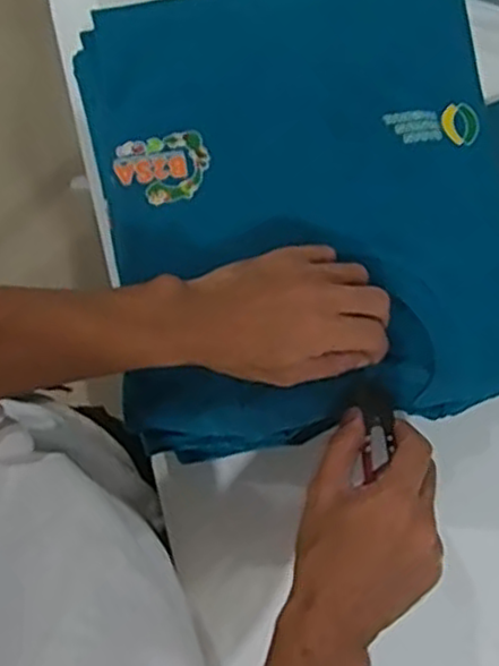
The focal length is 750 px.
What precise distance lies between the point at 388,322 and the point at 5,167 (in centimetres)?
130.6

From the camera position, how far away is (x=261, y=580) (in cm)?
58.6

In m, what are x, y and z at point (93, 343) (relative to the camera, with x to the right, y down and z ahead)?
(-0.093, 0.005, 0.455)

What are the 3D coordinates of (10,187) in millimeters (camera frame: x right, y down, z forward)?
(-512, -316, 1604)

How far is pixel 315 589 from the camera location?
45.8 centimetres

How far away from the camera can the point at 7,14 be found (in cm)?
156.7

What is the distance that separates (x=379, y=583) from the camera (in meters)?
0.450

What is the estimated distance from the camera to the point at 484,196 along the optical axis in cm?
59.0

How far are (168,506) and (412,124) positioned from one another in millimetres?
341

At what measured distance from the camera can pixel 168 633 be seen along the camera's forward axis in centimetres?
43.1

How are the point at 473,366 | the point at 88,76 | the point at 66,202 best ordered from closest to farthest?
the point at 473,366
the point at 88,76
the point at 66,202

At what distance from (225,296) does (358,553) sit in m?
0.175

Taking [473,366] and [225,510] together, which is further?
[225,510]

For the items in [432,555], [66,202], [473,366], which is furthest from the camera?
[66,202]

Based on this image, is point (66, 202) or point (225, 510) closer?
point (225, 510)

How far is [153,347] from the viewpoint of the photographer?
18.48 inches

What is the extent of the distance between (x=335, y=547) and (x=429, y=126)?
0.292 m

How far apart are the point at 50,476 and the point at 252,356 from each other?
0.141 meters

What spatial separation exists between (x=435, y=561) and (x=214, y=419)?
163 millimetres

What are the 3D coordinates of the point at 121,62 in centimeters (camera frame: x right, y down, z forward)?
(-9.7, -20.7, 55.9)

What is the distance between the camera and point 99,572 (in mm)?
411

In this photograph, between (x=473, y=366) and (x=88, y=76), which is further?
(x=88, y=76)

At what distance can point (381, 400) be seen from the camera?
521 millimetres
